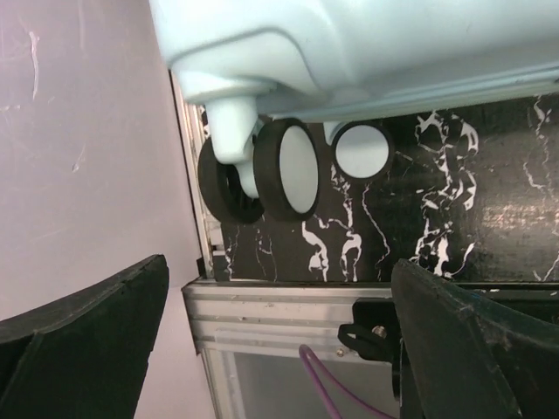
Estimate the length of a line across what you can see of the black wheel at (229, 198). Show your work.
Physical size ≈ 4.2 cm
Endpoints: (199, 158), (247, 222)
Size in the image = √((247 − 199)² + (222 − 158)²) = 80 px
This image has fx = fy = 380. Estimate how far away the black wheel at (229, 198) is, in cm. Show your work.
Depth = focal length × physical size ÷ size in the image = 380 × 4.2 ÷ 80 = 19.9 cm
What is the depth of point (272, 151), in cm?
17.5
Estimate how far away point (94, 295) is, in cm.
9.6
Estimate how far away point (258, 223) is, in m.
0.436
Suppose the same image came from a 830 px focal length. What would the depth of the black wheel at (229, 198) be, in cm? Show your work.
Depth = focal length × physical size ÷ size in the image = 830 × 4.2 ÷ 80 = 43.6 cm
